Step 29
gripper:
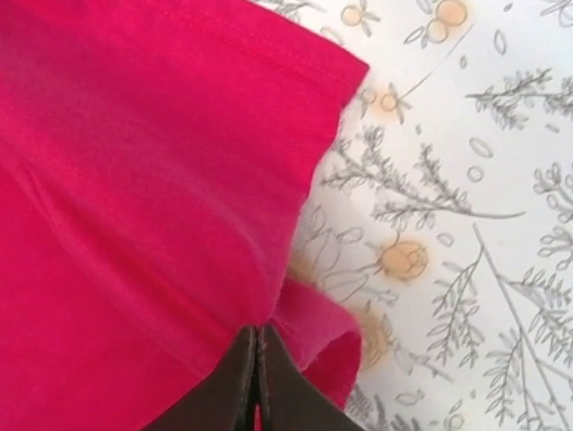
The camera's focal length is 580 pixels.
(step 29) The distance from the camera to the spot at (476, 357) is 0.249 m.
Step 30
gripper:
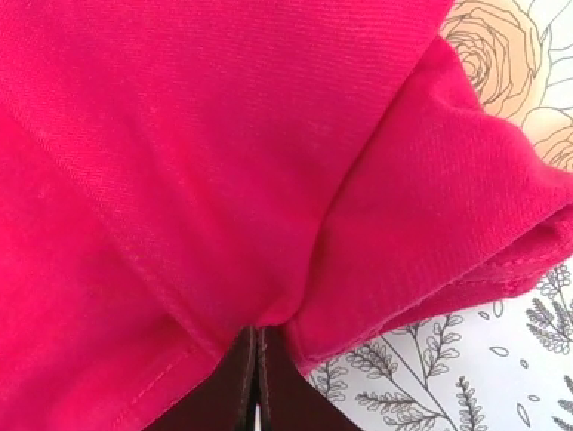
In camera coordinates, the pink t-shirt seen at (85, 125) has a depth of 0.141 m.
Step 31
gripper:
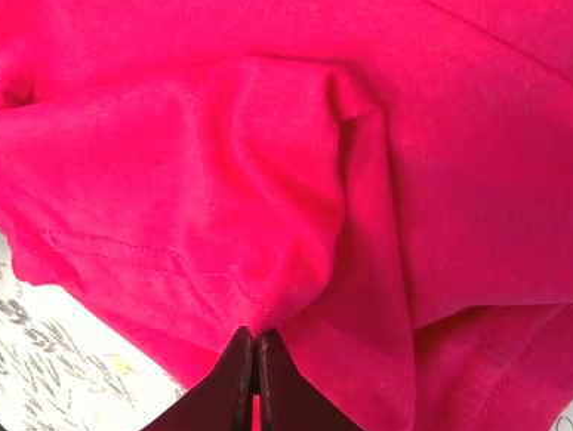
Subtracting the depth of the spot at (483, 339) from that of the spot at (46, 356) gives 0.164 m.
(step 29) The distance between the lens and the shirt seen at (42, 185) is 0.225 m.
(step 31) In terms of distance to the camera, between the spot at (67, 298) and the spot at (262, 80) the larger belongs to the spot at (67, 298).
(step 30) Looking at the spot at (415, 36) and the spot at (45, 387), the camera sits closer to the spot at (415, 36).
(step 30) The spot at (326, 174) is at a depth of 0.144 m.
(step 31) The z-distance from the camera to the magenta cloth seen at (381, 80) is 0.130 m.
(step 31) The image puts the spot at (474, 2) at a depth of 0.116 m.
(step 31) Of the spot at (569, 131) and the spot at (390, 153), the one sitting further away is the spot at (390, 153).
